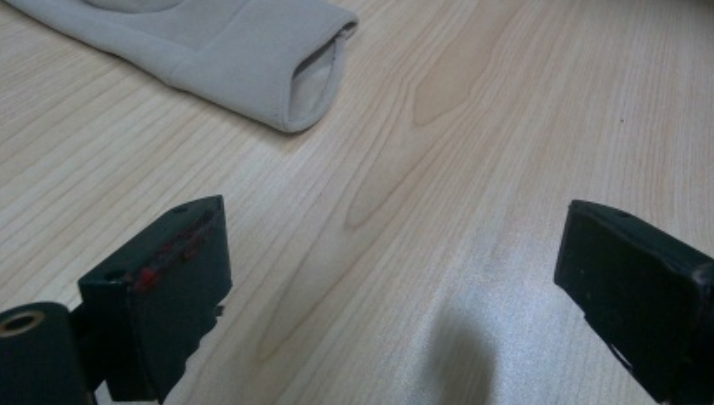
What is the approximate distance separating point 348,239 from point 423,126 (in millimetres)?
64

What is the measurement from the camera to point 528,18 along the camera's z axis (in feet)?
0.720

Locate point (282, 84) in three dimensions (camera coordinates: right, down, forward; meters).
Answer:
(-0.031, -0.049, 0.157)

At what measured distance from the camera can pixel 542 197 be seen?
5.80 inches

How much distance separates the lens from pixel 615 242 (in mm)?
75

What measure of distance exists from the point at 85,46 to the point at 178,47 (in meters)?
0.043

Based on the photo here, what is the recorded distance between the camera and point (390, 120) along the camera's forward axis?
163 millimetres

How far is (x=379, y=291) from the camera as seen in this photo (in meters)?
0.120

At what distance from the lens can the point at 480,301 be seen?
0.121 metres

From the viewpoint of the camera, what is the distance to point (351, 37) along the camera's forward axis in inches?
7.62

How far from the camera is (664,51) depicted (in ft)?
0.701

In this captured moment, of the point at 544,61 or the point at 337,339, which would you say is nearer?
the point at 337,339

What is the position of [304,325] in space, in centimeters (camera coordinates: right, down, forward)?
(-1.6, 3.7, 11.2)

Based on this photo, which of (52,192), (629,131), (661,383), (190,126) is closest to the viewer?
(661,383)

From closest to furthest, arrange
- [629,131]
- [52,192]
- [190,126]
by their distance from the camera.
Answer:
[52,192], [190,126], [629,131]

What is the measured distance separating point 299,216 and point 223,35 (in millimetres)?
105

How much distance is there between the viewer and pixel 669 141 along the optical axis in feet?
0.565

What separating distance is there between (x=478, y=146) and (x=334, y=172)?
63 millimetres

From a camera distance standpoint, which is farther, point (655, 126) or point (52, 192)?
point (655, 126)

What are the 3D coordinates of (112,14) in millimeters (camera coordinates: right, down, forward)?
(-121, -93, 186)

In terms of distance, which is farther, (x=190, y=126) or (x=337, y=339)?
(x=190, y=126)

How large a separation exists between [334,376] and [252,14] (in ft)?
0.581

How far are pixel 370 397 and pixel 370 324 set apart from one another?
20 mm
